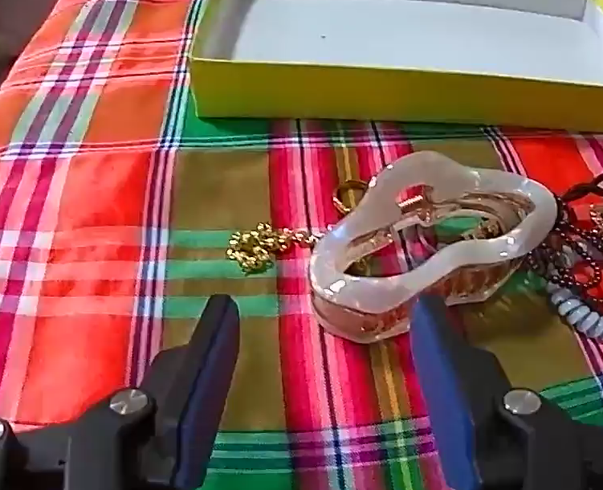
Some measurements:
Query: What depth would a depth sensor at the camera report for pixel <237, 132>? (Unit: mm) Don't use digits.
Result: Two hundred thirty-three millimetres
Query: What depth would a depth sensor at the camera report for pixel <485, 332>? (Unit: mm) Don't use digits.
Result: One hundred seventy millimetres
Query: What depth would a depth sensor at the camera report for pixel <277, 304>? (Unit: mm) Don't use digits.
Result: One hundred seventy-eight millimetres
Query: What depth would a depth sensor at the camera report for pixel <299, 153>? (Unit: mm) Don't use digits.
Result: Two hundred twenty-one millimetres
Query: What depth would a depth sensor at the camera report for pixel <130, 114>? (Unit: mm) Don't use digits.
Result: Two hundred forty millimetres
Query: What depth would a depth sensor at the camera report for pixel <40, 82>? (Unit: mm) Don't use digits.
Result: Two hundred fifty-six millimetres
